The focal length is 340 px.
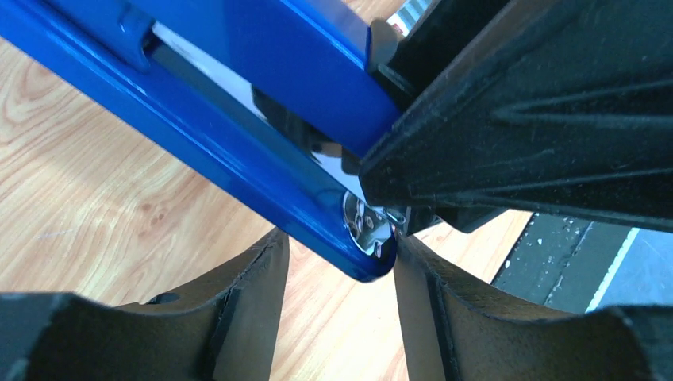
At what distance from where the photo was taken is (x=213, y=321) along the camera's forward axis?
62 millimetres

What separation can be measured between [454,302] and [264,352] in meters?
0.062

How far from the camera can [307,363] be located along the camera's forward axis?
27.5 cm

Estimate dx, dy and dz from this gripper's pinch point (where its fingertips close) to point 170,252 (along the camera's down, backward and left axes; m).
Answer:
(0.024, -0.091, 0.120)

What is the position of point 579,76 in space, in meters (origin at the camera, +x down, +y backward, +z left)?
(-0.018, -0.053, -0.037)

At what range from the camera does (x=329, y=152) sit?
0.319ft

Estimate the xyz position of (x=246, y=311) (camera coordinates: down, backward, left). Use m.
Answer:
(0.028, -0.082, 0.023)

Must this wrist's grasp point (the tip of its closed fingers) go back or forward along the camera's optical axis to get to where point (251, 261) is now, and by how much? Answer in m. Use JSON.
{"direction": "back", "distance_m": 0.048}

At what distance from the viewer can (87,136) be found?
22.2cm

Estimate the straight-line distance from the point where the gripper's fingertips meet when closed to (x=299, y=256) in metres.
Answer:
0.128

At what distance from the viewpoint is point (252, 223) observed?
258 mm

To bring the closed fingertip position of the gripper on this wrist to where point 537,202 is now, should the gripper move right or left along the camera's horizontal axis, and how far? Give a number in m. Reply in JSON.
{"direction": "right", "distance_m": 0.044}

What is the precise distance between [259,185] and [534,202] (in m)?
0.067

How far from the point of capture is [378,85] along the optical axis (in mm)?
72

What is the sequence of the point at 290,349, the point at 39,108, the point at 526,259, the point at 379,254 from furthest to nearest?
the point at 526,259
the point at 290,349
the point at 39,108
the point at 379,254

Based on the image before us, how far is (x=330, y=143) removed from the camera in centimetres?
9.5

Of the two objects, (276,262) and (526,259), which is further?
(526,259)

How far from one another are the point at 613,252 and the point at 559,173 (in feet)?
1.297

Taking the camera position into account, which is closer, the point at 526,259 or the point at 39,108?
the point at 39,108

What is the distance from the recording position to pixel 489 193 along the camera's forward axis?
77 mm

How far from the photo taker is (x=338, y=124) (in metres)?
0.080

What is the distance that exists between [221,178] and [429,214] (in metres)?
0.066

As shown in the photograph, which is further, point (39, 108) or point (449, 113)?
point (39, 108)

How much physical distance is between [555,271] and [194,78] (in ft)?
1.242

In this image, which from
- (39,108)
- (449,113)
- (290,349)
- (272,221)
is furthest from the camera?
(290,349)

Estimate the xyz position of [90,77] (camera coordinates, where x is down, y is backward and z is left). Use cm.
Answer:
(-2.7, -7.8, 5.8)

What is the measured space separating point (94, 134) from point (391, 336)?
0.893 ft
